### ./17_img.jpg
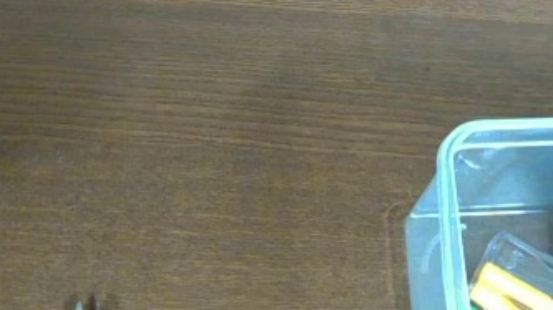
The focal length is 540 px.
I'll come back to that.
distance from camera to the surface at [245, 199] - 32.0 centimetres.
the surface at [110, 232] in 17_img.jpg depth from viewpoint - 30.9 centimetres.
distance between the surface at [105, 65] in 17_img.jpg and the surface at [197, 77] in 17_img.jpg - 6.0 centimetres.
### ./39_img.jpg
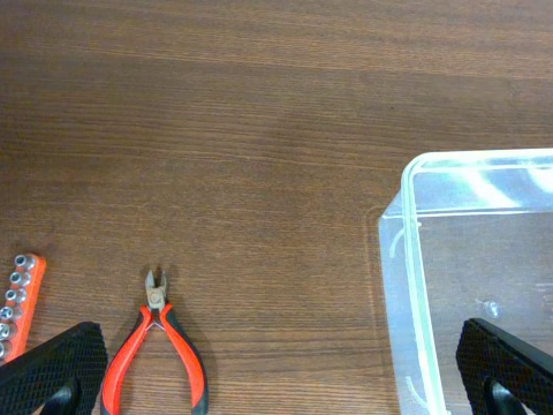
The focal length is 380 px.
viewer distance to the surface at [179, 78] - 35.8 centimetres.
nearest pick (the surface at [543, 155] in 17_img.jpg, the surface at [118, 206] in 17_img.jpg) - The surface at [543, 155] in 17_img.jpg.
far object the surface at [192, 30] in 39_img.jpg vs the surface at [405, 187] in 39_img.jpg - The surface at [192, 30] in 39_img.jpg.
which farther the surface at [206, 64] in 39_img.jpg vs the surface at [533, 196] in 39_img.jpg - The surface at [206, 64] in 39_img.jpg.
